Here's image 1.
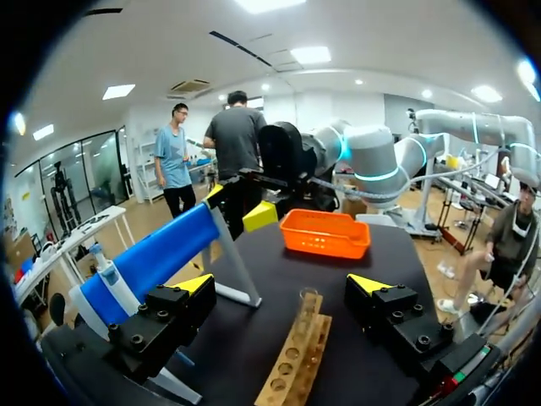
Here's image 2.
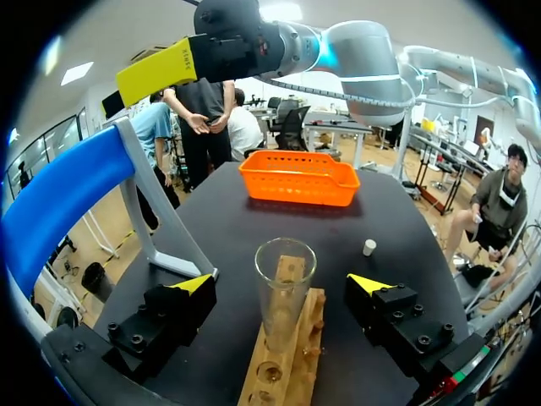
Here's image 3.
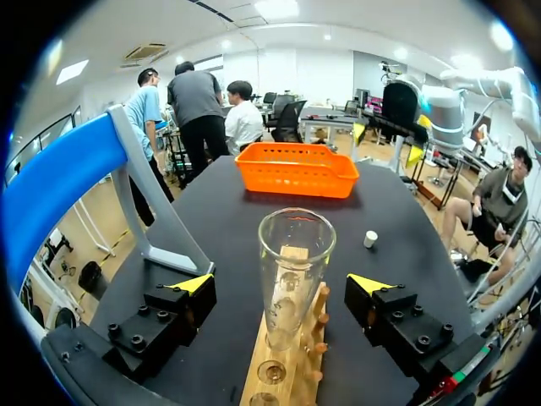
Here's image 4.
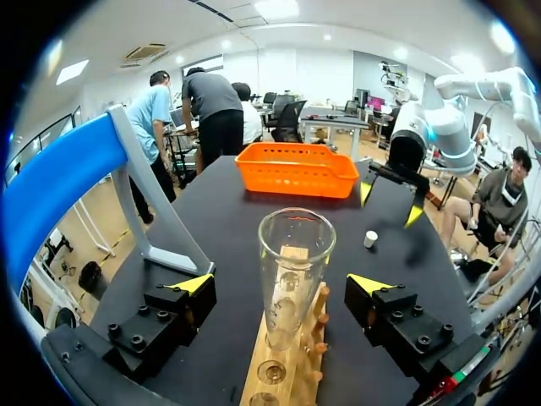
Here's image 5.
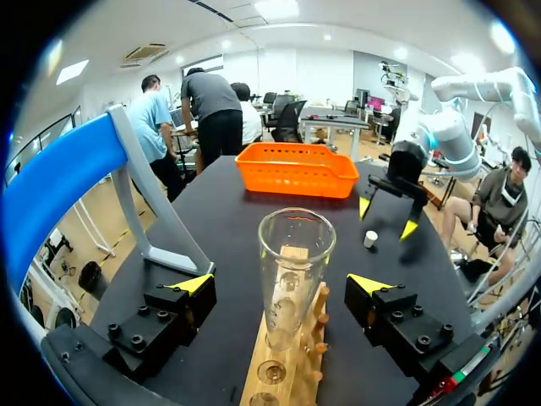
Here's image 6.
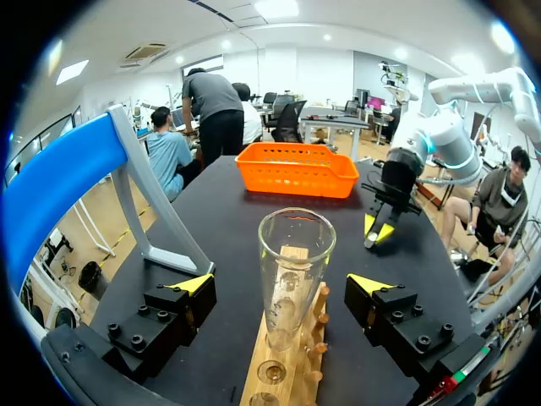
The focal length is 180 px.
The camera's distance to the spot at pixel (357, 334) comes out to 18.0 cm.
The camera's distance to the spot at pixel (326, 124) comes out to 150.7 cm.
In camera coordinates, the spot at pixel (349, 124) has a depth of 147.3 cm.
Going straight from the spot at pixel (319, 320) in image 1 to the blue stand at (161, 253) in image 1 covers 33.5 cm.
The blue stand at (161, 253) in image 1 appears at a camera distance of 21.2 cm.
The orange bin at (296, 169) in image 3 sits 38.6 cm from the camera.
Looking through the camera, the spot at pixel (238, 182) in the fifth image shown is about 49.6 cm away.
